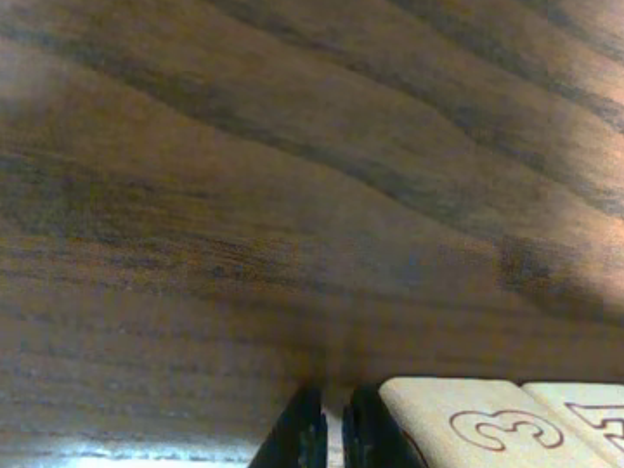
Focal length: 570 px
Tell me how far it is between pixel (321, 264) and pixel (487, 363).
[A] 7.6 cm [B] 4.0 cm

B

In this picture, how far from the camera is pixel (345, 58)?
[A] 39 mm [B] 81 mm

B

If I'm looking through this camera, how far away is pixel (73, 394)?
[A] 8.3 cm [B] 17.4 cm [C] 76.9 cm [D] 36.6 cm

A

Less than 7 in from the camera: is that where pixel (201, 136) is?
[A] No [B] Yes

B

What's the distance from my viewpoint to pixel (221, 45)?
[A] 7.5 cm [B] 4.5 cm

A

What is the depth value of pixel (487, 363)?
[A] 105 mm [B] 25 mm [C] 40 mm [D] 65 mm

A

